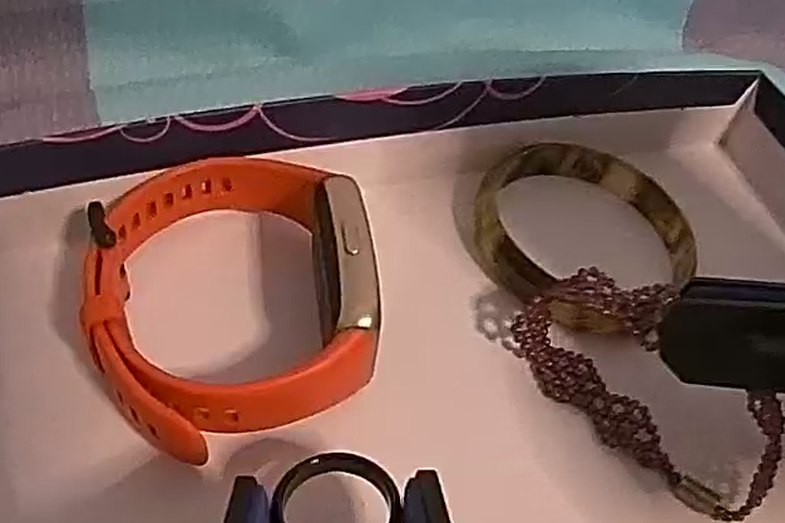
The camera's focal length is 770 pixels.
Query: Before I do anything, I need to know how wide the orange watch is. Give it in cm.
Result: About 6.0cm
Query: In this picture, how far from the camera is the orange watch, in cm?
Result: About 13.5cm
